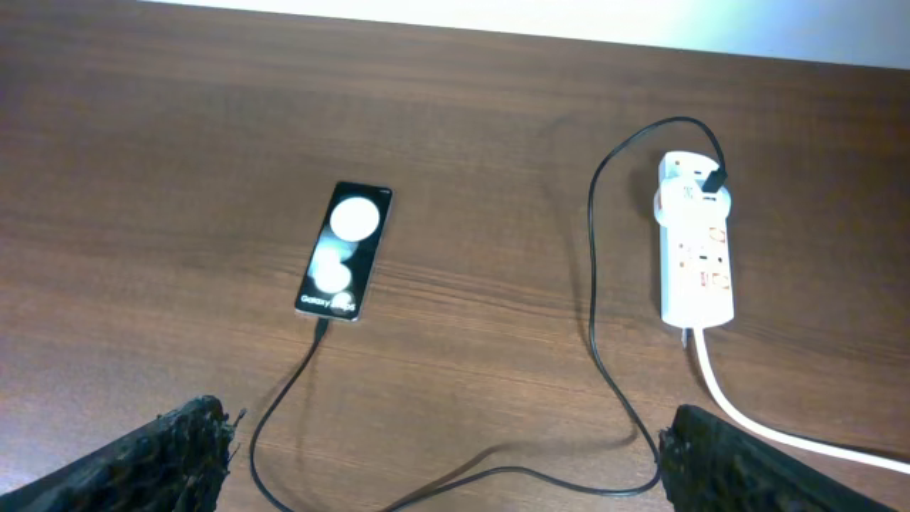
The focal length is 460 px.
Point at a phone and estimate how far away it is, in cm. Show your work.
Position in the image: (339, 269)
Edge pixels: (316, 242), (374, 258)
Apparent span = √((374 - 316)² + (258 - 242)²) = 60 px
True span ≈ 6.9 cm
Distance = focal length · true span / apparent span = 460 · 6.9 / 60 = 52.9 cm
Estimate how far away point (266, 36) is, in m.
0.678
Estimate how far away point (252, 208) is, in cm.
55.1
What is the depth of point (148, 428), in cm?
7.5
